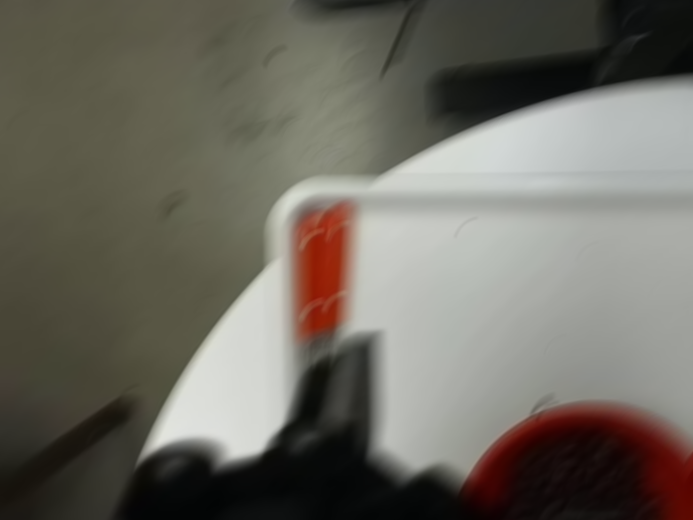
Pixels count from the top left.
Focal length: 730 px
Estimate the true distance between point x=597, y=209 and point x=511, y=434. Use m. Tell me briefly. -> Taking depth into account, point x=597, y=209 and point x=511, y=434 are 0.167 metres apart.
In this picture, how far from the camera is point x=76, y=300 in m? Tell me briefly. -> From the viewpoint of this photo, point x=76, y=300 is 1.642 metres away.
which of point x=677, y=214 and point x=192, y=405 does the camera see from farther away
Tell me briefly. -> Comparing point x=192, y=405 and point x=677, y=214, the more distant object is point x=192, y=405.
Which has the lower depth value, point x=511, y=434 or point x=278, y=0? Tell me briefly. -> Of point x=511, y=434 and point x=278, y=0, the shallower in depth is point x=511, y=434.
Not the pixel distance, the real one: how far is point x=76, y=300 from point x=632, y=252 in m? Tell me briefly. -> The distance separating point x=76, y=300 and point x=632, y=252 is roughly 1.391 metres.
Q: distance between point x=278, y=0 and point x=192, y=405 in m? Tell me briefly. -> Point x=278, y=0 and point x=192, y=405 are 1.125 metres apart.
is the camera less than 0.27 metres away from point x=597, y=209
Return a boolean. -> False
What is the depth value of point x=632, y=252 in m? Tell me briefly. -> From the lens, point x=632, y=252 is about 0.487 metres away.
